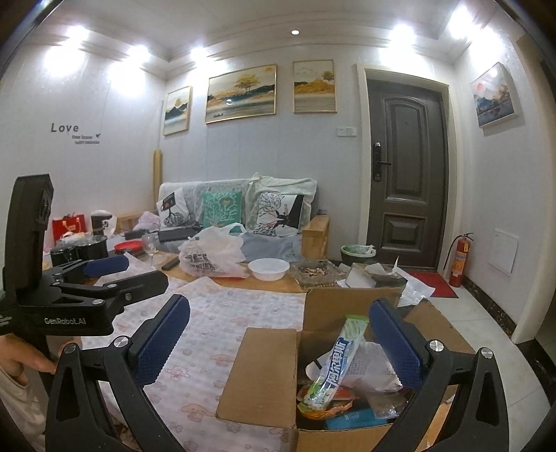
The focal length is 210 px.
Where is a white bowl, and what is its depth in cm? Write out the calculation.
Pixel: (267, 269)
Edge pixels: (250, 269), (287, 269)
Apparent span = 287 - 250 = 37 px
Real span ≈ 12.5 cm
Distance from the camera = focal length · real span / apparent span = 210 · 12.5 / 37 = 70.9 cm
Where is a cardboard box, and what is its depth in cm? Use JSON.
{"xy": [261, 386], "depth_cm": 18.0}
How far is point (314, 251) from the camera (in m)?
1.222
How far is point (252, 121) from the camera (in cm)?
187.7
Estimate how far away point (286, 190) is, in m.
1.797
